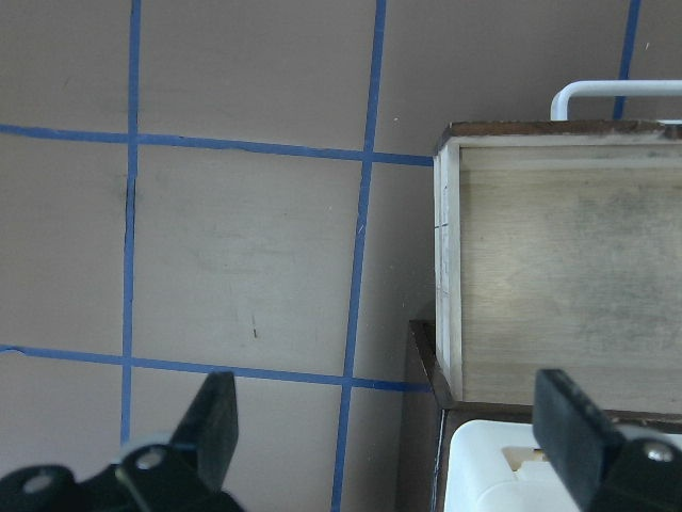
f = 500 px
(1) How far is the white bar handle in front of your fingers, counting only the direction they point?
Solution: 22.3 cm more.
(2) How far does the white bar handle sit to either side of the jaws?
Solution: Probably 15.2 cm right.
